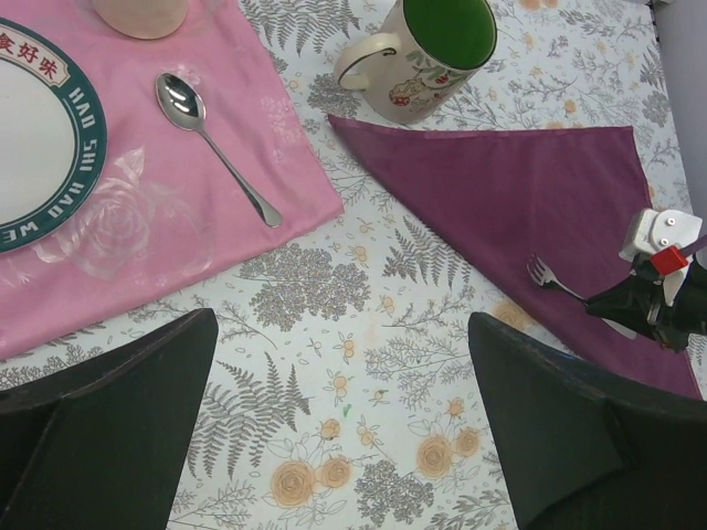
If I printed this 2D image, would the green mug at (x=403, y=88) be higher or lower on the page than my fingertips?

higher

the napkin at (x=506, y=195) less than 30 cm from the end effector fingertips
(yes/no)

no

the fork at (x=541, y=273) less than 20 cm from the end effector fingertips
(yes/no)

no

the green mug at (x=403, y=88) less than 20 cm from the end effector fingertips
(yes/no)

no

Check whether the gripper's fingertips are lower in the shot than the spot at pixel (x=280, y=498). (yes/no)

no

